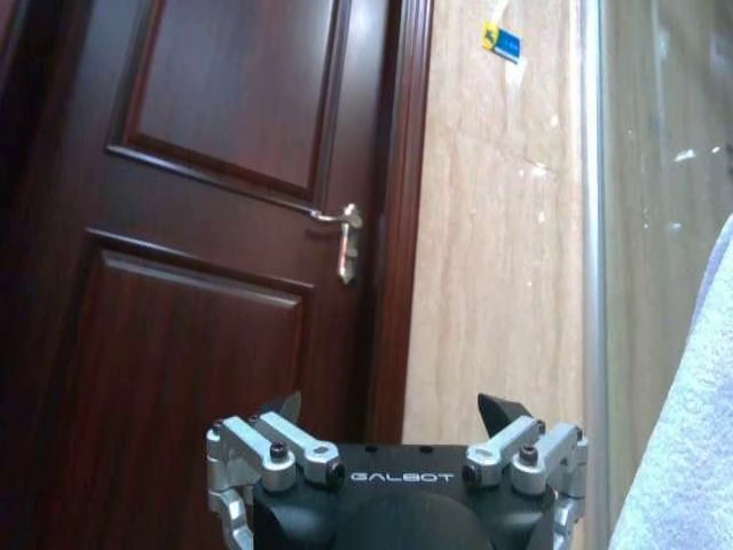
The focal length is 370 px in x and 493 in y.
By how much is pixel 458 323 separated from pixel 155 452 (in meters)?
0.647

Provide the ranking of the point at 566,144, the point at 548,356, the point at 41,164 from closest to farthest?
the point at 41,164 < the point at 548,356 < the point at 566,144

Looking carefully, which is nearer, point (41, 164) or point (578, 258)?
point (41, 164)

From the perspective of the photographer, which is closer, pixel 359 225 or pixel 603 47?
pixel 359 225

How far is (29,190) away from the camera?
2.221 feet

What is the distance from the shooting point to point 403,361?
0.760 meters

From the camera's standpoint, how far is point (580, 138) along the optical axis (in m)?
1.063

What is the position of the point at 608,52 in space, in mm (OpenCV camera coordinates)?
(723, -524, 1132)

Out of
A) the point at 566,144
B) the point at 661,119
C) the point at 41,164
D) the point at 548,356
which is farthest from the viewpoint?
the point at 661,119

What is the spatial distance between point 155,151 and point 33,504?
0.519 meters

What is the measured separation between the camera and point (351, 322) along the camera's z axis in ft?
2.824

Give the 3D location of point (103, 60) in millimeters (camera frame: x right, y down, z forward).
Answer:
(-549, -337, 752)

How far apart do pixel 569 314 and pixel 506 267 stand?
0.671ft

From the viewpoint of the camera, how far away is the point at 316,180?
2.884ft

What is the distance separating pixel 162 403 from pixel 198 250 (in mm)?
237

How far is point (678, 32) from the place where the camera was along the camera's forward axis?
1.292 m

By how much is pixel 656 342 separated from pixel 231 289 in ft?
3.646

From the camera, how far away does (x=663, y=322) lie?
40.90 inches

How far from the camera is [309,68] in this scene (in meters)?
0.914

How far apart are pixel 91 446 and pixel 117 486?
72 mm

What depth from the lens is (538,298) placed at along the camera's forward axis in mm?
927

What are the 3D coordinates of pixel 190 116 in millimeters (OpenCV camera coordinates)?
(-393, -266, 798)

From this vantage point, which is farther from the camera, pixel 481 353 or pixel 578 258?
pixel 578 258
